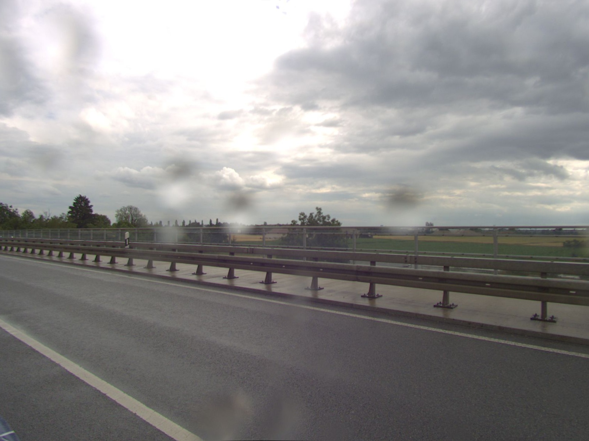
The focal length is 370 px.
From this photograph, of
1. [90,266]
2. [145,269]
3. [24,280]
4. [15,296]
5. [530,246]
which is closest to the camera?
[15,296]

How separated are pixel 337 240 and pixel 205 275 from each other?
116 ft

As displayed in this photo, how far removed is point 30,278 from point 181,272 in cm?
444

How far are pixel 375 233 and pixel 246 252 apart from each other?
12.4 feet

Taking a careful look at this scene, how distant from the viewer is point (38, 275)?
11.1 m

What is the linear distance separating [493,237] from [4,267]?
1663cm

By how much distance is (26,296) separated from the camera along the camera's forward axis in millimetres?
7575

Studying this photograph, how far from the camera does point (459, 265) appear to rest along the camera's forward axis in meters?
6.18

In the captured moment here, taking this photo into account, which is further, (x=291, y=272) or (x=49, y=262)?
(x=49, y=262)

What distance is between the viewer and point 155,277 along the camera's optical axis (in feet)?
33.7

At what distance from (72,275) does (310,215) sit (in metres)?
37.2

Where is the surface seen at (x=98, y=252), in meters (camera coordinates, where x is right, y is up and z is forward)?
(-7.64, -1.20, 13.82)

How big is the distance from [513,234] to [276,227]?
6.95 metres

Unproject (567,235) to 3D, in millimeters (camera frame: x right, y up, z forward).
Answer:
(5618, -306, 8038)

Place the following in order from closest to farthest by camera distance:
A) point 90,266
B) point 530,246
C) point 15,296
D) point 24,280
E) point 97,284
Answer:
1. point 15,296
2. point 530,246
3. point 97,284
4. point 24,280
5. point 90,266

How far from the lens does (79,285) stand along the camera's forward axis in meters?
9.16

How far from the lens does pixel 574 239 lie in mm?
8038

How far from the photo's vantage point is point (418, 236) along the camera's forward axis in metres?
9.86

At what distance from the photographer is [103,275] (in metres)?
10.9

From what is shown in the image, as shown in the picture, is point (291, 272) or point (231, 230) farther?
point (231, 230)

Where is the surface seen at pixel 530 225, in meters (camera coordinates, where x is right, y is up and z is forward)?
(5.18, -0.10, 8.51)

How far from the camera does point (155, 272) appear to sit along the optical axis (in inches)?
436

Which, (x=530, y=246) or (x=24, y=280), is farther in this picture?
(x=24, y=280)
